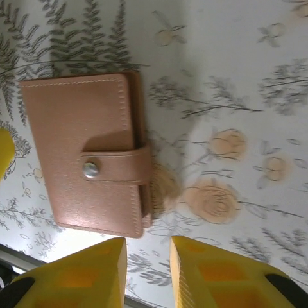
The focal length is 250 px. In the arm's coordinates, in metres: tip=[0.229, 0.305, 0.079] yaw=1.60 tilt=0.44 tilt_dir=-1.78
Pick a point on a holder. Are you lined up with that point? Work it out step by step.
Holder: at (83, 128)
Spot straight below the gripper: (193, 178)
Gap right in the picture ≈ -0.059 m
Gap up in the picture ≈ 0.031 m
Picture right, in the arm's axes = (cos(yaw), sin(yaw)) = (cos(1.60), sin(1.60)) = (-0.029, 1.000)
Picture up, in the arm's axes = (-sin(yaw), cos(yaw)) = (-1.000, -0.029)
Move = gap right × picture right + gap up × picture up = -0.059 × (-0.029, 1.000) + 0.031 × (-1.000, -0.029) = (-0.029, -0.060) m
Target = tip + move = (0.229, 0.305) + (-0.029, -0.060) = (0.200, 0.245) m
Length of the move = √((-0.029)² + (-0.060)²) = 0.067 m
Lined up (within 0.02 m)? 0.067 ≥ 0.02, so no
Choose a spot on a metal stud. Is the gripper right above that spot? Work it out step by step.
Metal stud: at (90, 168)
Spot straight below the gripper: (193, 178)
Gap right in the picture ≈ -0.056 m
Gap up in the picture ≈ 0.007 m
Picture right, in the arm's axes = (cos(yaw), sin(yaw)) = (cos(1.60), sin(1.60)) = (-0.029, 1.000)
Picture up, in the arm's axes = (-sin(yaw), cos(yaw)) = (-1.000, -0.029)
Move = gap right × picture right + gap up × picture up = -0.056 × (-0.029, 1.000) + 0.007 × (-1.000, -0.029) = (-0.005, -0.056) m
Target = tip + move = (0.229, 0.305) + (-0.005, -0.056) = (0.224, 0.249) m
Length of the move = √((-0.005)² + (-0.056)²) = 0.056 m
Lined up (within 0.02 m)? 0.056 ≥ 0.02, so no
